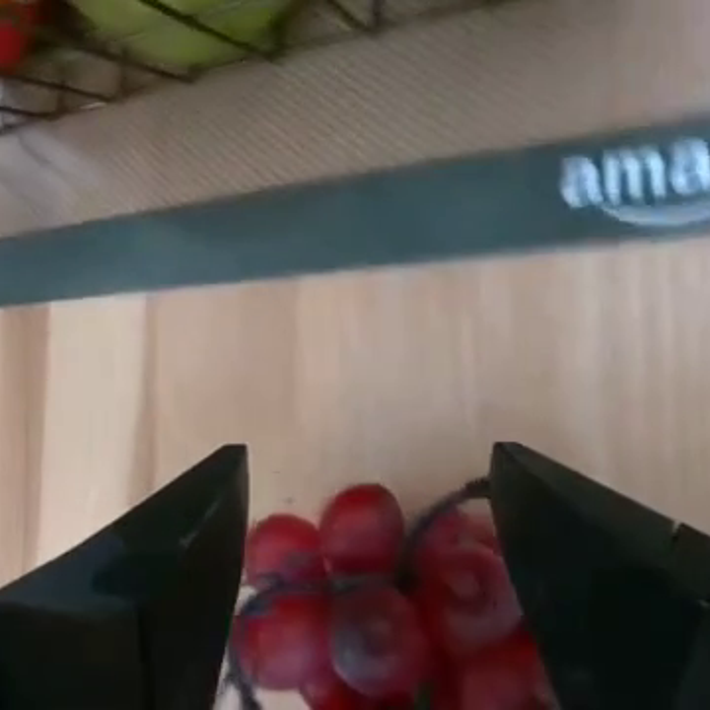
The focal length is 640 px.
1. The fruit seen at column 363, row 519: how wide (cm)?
1.6
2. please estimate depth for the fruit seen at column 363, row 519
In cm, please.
12.5
